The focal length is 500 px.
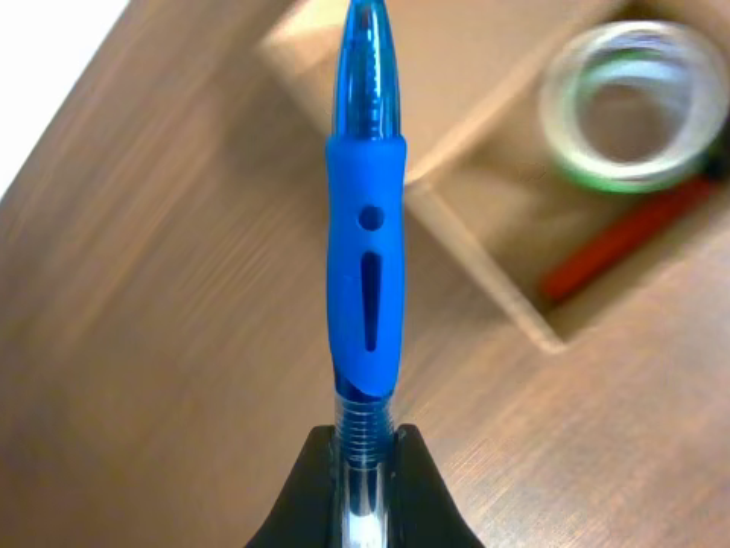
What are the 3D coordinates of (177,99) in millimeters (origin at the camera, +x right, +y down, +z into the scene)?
(-168, -155, 441)

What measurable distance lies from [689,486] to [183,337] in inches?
17.23

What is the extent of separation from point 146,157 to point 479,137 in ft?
0.973

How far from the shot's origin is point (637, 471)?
0.380 meters

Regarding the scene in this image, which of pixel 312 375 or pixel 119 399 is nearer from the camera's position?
pixel 312 375

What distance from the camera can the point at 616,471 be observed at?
1.256 feet

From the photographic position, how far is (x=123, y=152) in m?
0.456

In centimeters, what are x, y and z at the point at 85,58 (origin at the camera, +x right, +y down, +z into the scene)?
(-25.4, -19.6, 44.9)

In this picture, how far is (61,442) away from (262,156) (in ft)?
1.154

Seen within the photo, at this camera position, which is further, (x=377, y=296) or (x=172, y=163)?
(x=172, y=163)

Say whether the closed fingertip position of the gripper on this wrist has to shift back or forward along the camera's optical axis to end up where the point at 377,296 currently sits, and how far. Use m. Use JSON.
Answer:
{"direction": "back", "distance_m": 0.023}

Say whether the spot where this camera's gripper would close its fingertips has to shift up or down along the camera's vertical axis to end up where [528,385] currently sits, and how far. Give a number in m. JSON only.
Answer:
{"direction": "down", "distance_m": 0.055}

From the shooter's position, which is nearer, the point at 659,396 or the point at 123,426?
the point at 659,396

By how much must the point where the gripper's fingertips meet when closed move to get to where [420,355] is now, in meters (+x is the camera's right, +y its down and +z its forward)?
(0.046, 0.033, 0.314)

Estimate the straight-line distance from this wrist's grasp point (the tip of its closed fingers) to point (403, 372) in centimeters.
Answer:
32.3

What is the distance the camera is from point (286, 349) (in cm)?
43.4

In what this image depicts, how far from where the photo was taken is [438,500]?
0.065 m

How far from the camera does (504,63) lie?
0.381m

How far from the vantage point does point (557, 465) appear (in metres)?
0.392

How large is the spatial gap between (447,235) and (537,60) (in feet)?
0.491

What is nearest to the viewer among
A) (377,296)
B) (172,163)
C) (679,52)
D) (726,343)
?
(377,296)

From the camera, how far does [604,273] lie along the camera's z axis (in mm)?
374

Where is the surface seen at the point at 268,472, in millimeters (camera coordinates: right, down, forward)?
(-87, 179, 445)

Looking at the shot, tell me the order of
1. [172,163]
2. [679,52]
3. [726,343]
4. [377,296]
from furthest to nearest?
[172,163], [726,343], [679,52], [377,296]

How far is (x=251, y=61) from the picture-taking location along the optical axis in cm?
42.4

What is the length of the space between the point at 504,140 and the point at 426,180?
0.220 feet

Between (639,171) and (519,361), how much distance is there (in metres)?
0.167
